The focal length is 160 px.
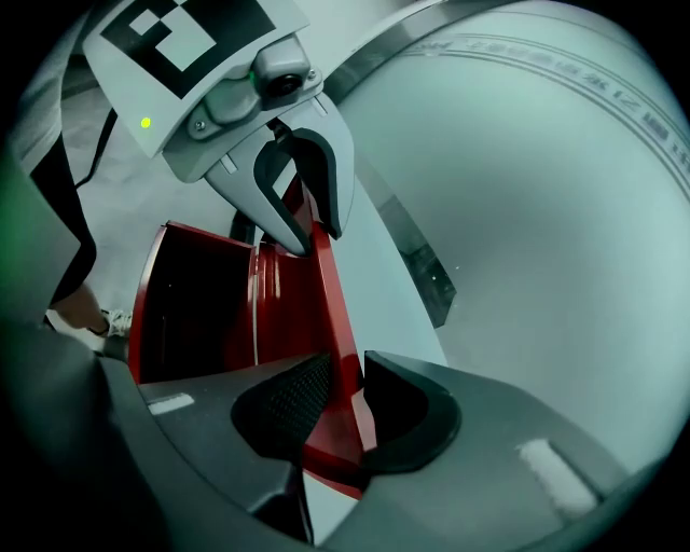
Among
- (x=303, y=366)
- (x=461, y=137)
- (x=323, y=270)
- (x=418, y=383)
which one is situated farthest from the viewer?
(x=461, y=137)

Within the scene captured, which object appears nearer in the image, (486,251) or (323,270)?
(323,270)

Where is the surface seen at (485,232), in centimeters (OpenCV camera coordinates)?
(44.4, -12.8, 42.4)

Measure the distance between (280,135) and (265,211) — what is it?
4.9 cm

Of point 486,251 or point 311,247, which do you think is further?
point 486,251

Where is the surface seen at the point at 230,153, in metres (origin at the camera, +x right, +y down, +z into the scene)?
(-0.060, -0.060, 0.061)

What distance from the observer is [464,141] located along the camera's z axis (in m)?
0.406

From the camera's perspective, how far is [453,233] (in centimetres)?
50.1

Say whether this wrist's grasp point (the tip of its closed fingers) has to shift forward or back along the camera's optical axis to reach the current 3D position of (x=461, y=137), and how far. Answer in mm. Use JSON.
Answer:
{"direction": "forward", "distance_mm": 300}

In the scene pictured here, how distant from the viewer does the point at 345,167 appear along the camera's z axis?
97mm

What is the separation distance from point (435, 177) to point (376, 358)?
2.156 ft

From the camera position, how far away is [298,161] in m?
0.116

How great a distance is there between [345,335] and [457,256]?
1.838 ft

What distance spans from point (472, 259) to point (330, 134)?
1.895ft

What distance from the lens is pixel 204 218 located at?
0.819 ft

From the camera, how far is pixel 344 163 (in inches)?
3.74

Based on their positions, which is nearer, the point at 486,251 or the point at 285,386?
the point at 285,386

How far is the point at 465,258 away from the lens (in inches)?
19.01

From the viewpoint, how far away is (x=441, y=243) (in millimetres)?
537

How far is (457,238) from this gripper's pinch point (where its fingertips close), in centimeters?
57.1

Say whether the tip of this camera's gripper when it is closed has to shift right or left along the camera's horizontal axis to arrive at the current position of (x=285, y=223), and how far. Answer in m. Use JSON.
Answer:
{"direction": "left", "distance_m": 0.032}

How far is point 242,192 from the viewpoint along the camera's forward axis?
7.3 centimetres

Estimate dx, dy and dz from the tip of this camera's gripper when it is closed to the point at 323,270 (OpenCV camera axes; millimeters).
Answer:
(-11, -54, 12)

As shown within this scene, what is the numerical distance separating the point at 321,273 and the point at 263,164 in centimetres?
8.0

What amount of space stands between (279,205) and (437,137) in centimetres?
70.9

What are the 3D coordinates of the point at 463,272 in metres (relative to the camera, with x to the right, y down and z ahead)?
(0.397, 0.001, 0.493)

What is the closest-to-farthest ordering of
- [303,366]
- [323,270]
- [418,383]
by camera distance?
[418,383] → [303,366] → [323,270]
